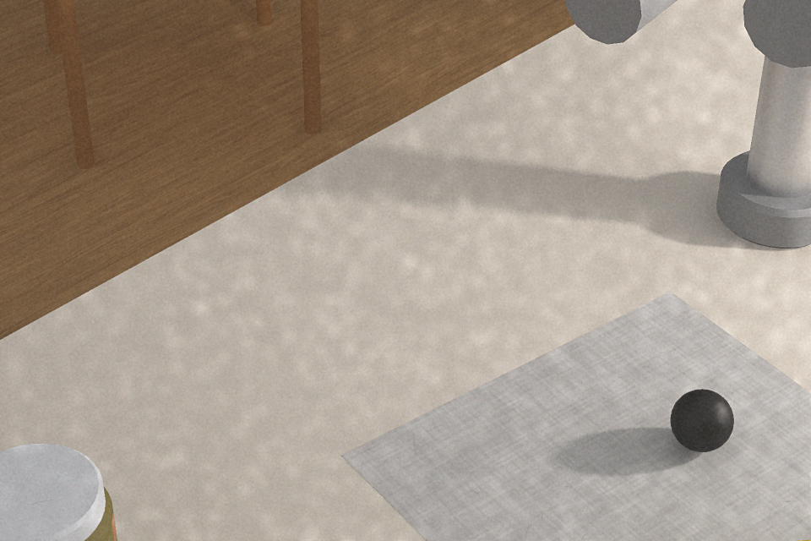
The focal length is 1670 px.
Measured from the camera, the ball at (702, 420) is 103.9 cm away.
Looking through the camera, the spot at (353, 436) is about 107.5 cm away.
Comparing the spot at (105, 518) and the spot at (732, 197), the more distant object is the spot at (732, 197).
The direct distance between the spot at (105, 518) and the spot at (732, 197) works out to 57.9 cm.
